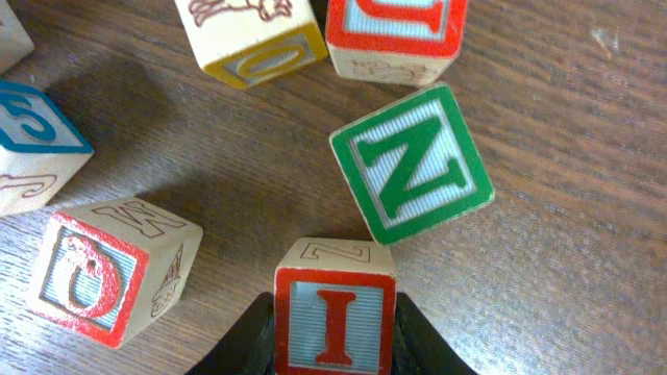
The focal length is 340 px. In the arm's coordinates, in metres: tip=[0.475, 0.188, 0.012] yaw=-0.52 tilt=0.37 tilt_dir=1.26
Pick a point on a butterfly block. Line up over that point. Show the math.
Butterfly block: at (119, 248)
Going straight down, the gripper lands at: (329, 310)
Error right in the image ≈ -0.055 m
Error up in the image ≈ 0.019 m
Image right, in the arm's axes = (cos(yaw), sin(yaw)) = (cos(-0.52), sin(-0.52)) = (0.868, -0.497)
Image up, in the arm's axes = (-sin(yaw), cos(yaw)) = (0.497, 0.868)
Move = error right × image right + error up × image up = -0.055 × (0.868, -0.497) + 0.019 × (0.497, 0.868) = (-0.038, 0.044) m
New position = tip + move = (0.475, 0.188) + (-0.038, 0.044) = (0.437, 0.232) m
Distance to move = √((-0.038)² + 0.044²) = 0.058 m
Lined up before moving (within 0.02 m)? 0.058 ≥ 0.02, so no
